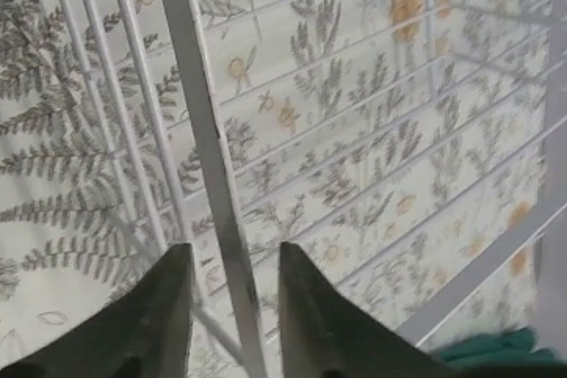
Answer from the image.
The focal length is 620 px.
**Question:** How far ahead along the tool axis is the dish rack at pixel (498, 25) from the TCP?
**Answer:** approx. 0.263 m

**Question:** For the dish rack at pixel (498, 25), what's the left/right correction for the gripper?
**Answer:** right 0.174 m

